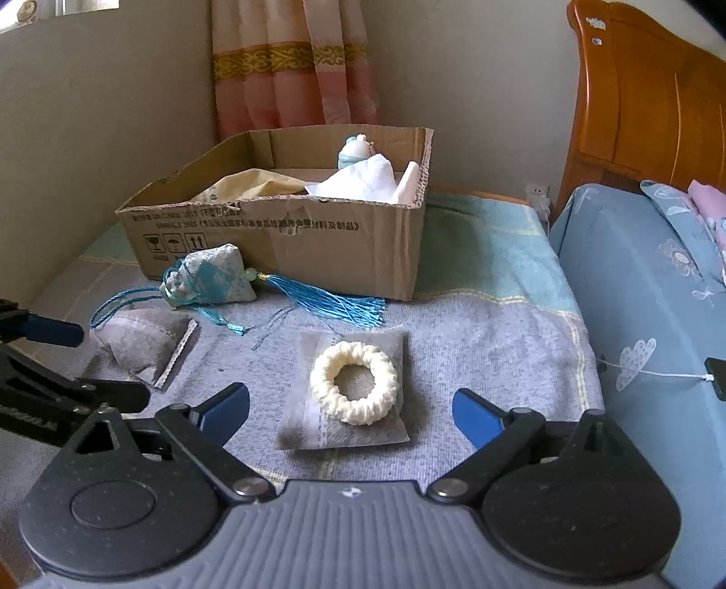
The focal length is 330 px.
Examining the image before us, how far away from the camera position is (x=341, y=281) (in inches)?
9.31

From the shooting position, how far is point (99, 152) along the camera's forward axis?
0.360 meters

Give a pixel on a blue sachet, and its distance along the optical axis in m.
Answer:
(213, 279), 0.235 m

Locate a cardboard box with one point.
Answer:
(317, 239)

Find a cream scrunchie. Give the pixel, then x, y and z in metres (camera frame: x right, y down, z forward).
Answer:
[356, 383], at (0.003, 0.037, 0.169)

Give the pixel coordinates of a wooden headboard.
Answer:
[644, 91]

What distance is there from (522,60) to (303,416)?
110.7 cm

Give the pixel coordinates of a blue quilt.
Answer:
[644,290]

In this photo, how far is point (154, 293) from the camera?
0.885 feet

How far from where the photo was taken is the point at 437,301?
0.240m

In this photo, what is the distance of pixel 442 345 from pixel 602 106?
92.8 cm

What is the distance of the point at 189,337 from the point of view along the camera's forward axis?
8.91 inches

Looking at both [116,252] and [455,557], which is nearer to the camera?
[455,557]

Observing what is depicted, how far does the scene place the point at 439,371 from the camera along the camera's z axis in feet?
0.634

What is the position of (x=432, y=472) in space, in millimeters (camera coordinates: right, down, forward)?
(40, 79, 149)

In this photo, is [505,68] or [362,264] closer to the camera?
[362,264]

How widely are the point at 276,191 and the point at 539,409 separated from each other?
12.71 inches

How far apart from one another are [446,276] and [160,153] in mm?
551

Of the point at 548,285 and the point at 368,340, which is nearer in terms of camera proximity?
the point at 368,340

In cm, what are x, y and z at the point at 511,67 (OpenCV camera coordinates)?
(48.0, -73.0, 73.1)

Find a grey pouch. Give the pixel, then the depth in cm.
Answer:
(135, 344), 19.5 cm

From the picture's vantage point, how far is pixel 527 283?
24.9 centimetres

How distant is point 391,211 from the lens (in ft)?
0.630
